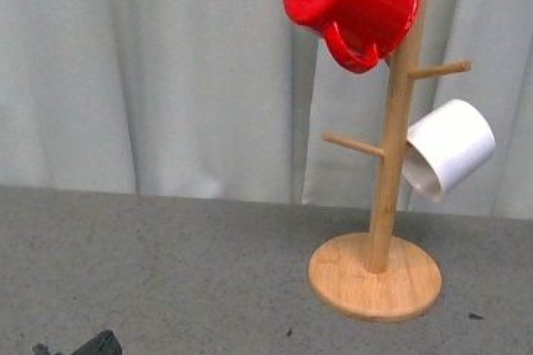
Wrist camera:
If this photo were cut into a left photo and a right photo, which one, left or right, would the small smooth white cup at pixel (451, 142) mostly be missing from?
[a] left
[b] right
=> [a]
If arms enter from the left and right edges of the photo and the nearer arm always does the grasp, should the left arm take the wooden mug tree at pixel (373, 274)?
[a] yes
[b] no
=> [b]
